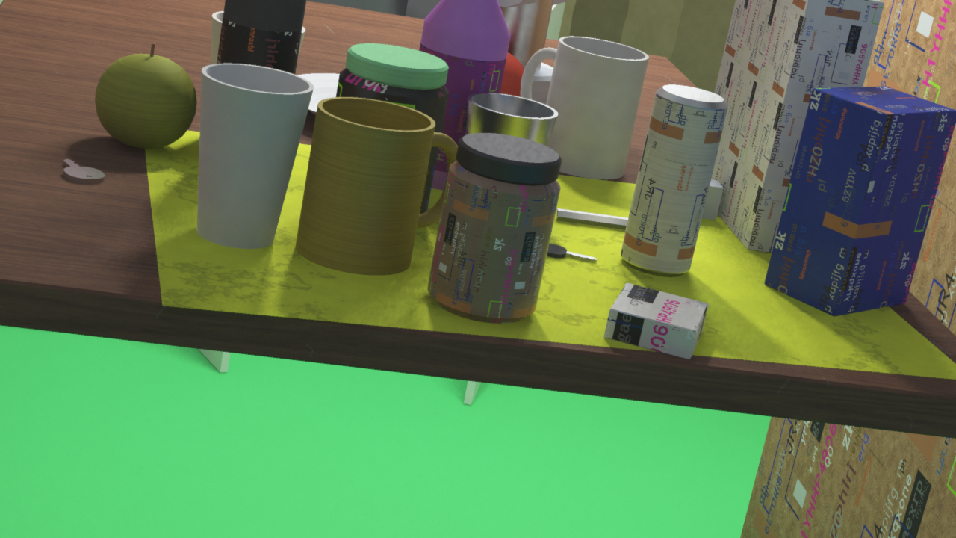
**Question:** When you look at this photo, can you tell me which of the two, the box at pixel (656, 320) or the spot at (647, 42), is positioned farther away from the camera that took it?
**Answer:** the spot at (647, 42)

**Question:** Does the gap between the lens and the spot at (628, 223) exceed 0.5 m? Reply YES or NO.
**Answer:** YES

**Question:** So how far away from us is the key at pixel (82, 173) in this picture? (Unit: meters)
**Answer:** approximately 1.24 m

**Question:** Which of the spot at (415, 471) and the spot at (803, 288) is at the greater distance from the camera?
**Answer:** the spot at (415, 471)

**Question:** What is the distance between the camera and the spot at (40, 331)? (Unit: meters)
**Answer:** approximately 3.08 m

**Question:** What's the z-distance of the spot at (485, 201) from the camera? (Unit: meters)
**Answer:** approximately 1.08 m

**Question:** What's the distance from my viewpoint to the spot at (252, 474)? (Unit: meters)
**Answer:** approximately 2.70 m

